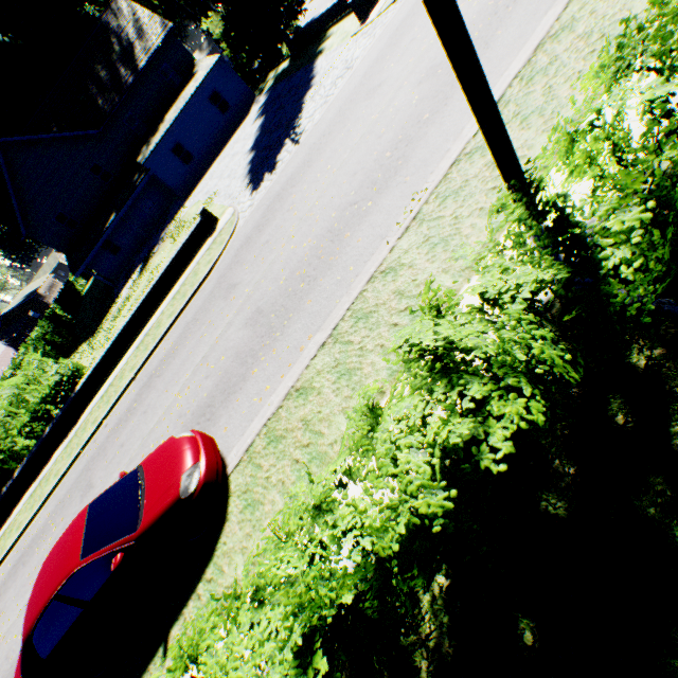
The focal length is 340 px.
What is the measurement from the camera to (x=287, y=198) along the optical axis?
11586mm

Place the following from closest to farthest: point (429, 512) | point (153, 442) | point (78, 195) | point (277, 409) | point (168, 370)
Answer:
1. point (429, 512)
2. point (277, 409)
3. point (153, 442)
4. point (168, 370)
5. point (78, 195)

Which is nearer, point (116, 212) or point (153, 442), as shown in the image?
point (153, 442)

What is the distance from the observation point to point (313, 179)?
35.7 ft

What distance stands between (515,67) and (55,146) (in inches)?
1338

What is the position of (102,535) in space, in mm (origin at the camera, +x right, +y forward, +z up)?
(-3934, 5633, -3265)

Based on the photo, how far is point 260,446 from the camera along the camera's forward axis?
6.18 meters

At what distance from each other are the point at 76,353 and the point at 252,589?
98.2 feet

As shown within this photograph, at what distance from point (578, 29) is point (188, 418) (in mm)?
11324

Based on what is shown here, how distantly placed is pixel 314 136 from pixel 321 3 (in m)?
25.5

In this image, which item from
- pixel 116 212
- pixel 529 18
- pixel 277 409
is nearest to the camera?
pixel 277 409

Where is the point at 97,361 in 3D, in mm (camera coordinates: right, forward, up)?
(-11147, 15680, -1053)

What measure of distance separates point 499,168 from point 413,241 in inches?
87.0

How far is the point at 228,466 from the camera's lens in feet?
22.1

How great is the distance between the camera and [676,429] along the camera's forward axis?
2.85 meters

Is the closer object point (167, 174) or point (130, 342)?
point (130, 342)

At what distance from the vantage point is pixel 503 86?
6465 millimetres

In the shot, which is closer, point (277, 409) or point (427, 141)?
point (277, 409)

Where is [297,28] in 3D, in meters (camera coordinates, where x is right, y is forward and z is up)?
(-2.88, 23.31, 21.38)

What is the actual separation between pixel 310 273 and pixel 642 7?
22.9 ft

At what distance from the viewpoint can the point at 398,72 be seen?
10.4 metres

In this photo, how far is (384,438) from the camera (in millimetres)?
2510

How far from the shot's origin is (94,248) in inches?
1030
